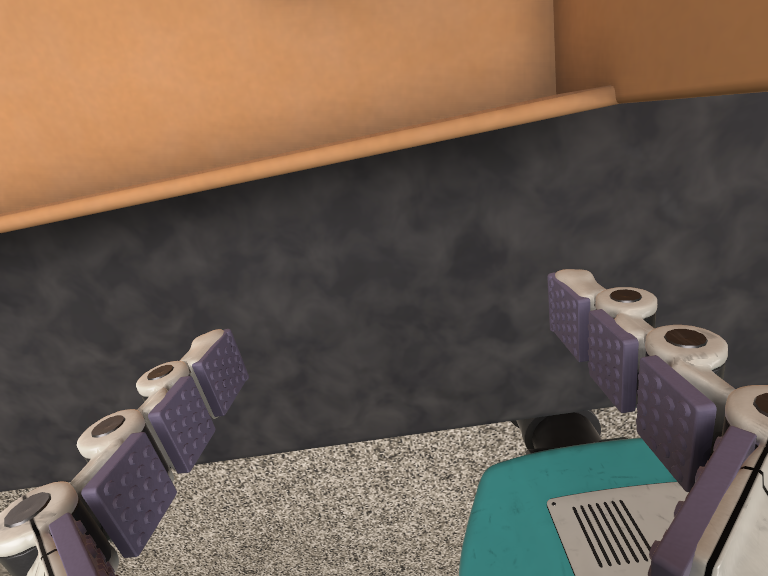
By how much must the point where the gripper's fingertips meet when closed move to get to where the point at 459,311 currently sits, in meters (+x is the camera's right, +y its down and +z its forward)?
(0.080, 0.011, 0.282)

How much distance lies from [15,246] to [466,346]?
1.604 ft

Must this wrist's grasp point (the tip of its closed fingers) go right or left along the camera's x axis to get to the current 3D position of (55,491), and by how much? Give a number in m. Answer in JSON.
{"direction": "left", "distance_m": 0.072}

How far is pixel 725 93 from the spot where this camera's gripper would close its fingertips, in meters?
0.18

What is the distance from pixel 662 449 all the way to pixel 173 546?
224.8 centimetres

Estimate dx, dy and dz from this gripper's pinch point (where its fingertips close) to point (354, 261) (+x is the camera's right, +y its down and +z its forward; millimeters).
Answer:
(-32, -42, 263)

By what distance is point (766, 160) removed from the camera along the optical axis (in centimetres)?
36.5

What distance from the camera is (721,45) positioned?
166 mm

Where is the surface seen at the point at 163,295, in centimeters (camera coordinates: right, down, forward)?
(-23.9, 0.8, 43.2)

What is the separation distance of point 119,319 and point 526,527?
1.635 ft

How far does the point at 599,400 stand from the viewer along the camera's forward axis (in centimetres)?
47.2

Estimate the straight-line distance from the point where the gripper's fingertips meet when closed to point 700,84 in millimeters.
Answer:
180

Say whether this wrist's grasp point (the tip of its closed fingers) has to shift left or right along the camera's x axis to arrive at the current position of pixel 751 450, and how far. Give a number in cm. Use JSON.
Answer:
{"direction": "right", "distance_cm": 5.8}

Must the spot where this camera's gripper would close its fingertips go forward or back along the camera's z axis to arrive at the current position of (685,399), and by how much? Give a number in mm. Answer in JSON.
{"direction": "back", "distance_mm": 73}

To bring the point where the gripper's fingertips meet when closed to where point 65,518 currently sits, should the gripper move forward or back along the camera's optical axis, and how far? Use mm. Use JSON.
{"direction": "back", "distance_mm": 70}

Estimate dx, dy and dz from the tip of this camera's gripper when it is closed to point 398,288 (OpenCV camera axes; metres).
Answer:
(0.014, -0.014, 0.274)

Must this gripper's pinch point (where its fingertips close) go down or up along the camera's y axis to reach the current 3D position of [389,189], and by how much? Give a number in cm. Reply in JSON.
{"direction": "up", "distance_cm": 11.0}

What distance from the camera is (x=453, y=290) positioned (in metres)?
0.42

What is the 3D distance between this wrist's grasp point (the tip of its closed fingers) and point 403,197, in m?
0.26

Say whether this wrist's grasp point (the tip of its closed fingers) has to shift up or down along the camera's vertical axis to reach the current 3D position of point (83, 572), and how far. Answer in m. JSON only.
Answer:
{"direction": "down", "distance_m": 0.033}
